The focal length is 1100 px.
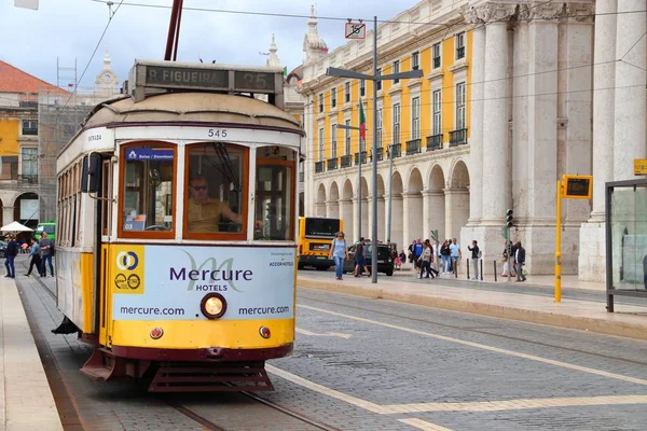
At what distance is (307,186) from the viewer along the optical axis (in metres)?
79.4

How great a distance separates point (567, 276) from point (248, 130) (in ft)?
120

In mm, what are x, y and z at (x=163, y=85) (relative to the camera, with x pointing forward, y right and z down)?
(10742, -1571, -1274)

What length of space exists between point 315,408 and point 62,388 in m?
3.15

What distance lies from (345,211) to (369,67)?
1072 cm

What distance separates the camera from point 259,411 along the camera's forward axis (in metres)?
10.1

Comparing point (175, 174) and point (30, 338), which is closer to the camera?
point (175, 174)

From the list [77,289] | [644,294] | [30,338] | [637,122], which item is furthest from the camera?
[637,122]

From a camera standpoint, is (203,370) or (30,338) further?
(30,338)

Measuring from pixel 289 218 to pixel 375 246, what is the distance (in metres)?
24.7

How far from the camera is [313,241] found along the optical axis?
5434 centimetres

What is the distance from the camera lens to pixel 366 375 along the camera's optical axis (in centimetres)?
1263

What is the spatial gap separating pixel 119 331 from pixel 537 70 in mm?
38687

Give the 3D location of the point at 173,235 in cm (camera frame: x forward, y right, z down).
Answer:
(1002, -138, 18)

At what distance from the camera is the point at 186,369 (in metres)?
10.1

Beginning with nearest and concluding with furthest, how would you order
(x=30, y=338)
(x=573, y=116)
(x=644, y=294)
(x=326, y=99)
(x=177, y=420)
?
(x=177, y=420) → (x=30, y=338) → (x=644, y=294) → (x=573, y=116) → (x=326, y=99)

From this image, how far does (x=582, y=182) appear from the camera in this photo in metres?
23.8

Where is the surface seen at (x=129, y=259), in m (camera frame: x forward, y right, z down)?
(10.09, -1.78, 0.40)

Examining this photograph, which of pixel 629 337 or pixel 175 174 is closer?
pixel 175 174

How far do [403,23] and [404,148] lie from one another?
276 inches

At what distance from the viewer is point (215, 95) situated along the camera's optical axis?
35.2ft

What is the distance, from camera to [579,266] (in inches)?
1599

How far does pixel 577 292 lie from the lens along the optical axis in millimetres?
32625
